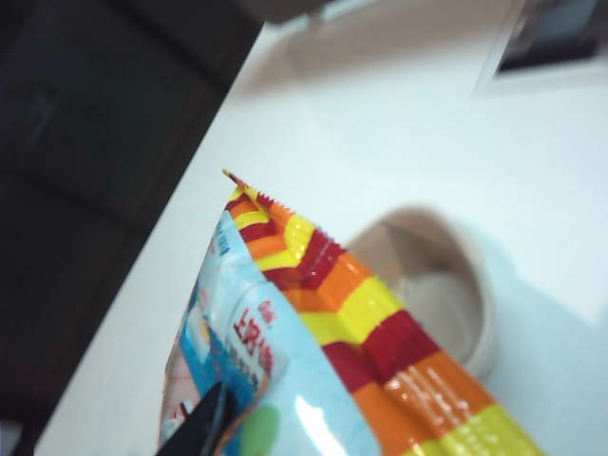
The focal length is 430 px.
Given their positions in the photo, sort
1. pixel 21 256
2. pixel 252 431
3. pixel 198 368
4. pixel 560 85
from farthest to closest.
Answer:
pixel 21 256 > pixel 560 85 > pixel 198 368 > pixel 252 431

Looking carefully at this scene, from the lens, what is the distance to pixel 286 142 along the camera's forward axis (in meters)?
0.512

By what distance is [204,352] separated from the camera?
104mm

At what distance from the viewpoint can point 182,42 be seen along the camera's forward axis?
269.6cm

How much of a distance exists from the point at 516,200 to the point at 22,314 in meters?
2.755

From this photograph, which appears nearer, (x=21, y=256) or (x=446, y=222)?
(x=446, y=222)

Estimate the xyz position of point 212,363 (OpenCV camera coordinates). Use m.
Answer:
(-0.022, 0.031, 0.100)

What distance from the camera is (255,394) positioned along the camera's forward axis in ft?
0.259

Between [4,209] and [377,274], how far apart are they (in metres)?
2.563

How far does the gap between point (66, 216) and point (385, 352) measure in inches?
107.66

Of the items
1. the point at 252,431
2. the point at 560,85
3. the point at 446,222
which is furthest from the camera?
the point at 560,85

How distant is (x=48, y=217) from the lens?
2386mm

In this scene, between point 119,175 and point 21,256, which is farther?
point 119,175

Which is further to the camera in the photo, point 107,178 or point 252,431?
point 107,178

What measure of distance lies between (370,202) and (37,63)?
2.558m

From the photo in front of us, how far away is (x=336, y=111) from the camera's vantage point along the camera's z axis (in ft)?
1.514

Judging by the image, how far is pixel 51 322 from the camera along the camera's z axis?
2475 mm

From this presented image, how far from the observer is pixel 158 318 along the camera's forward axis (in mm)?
550

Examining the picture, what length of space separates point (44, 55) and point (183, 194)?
2.172 m

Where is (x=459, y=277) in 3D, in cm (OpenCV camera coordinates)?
(9.0, 3.1, 26.0)

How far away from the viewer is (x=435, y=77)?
0.369m

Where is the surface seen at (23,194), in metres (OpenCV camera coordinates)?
(-1.519, -0.172, 2.303)

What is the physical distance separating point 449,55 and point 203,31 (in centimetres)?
274.6
